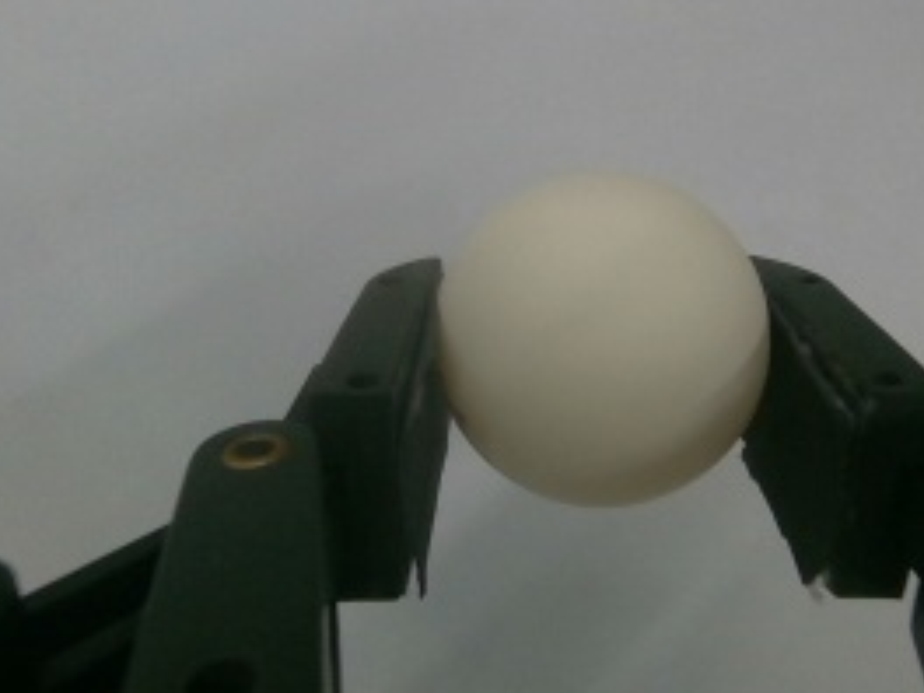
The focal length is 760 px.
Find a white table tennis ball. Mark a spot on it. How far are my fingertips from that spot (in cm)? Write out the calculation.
Where the fingertips would meet: at (583, 323), depth ≈ 11.4 cm
White table tennis ball: at (603, 299), depth ≈ 7.0 cm
Ahead = object depth − fingertip depth = 7.0 − 11.4 = -4.4 cm
Right of the fingertips ≈ -0.2 cm
Down from the fingertips ≈ -0.5 cm
Total distance = √(ahead² + right² + down²) = √((-4.4)² + (-0.2)² + (-0.5)²) = 4.4 cm
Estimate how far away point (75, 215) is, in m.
0.18
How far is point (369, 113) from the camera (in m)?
0.21
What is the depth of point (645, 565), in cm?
16.1
